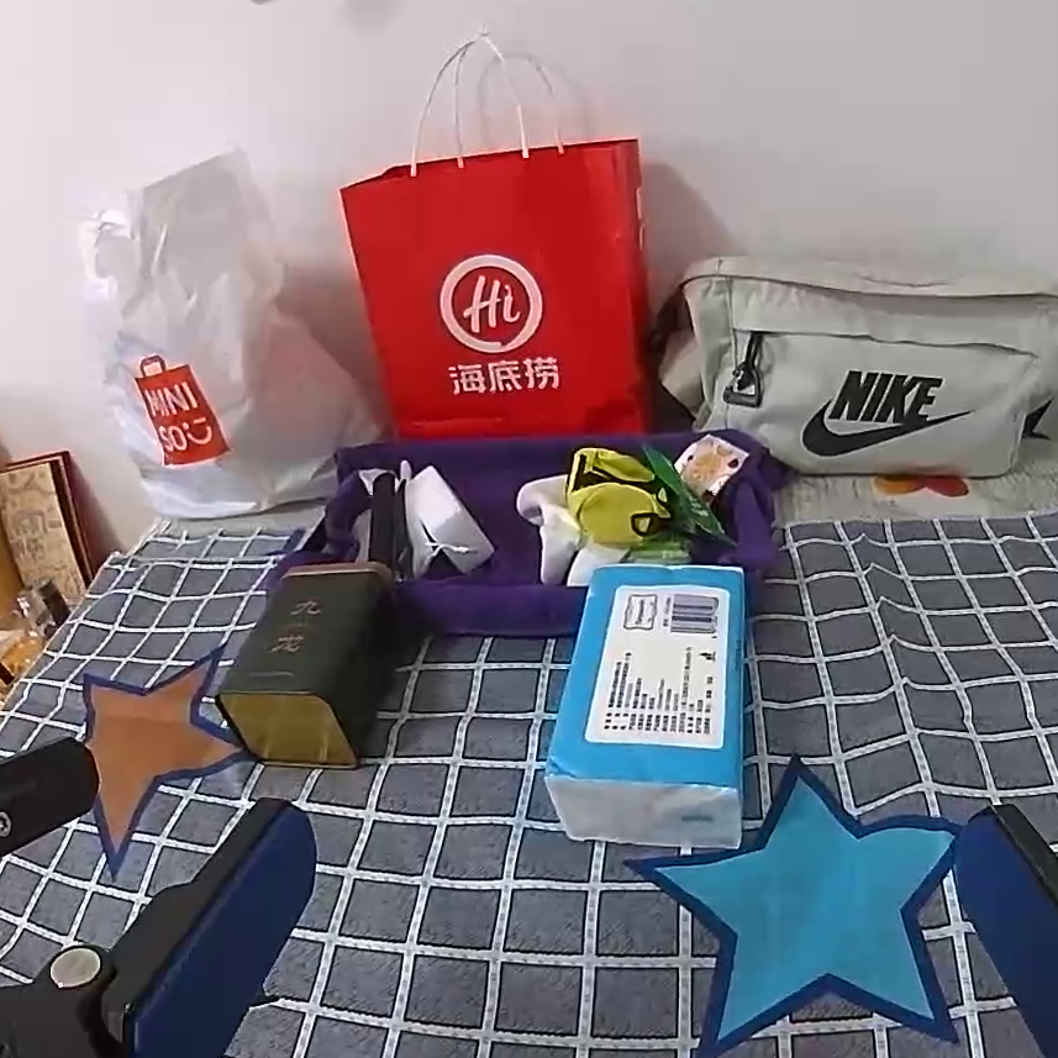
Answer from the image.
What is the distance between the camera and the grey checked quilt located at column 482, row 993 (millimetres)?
305

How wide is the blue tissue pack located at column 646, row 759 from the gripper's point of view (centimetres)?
8.9

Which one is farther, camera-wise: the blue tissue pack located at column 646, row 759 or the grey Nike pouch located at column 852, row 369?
grey Nike pouch

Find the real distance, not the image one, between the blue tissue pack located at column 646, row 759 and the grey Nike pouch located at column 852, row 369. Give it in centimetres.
38.5

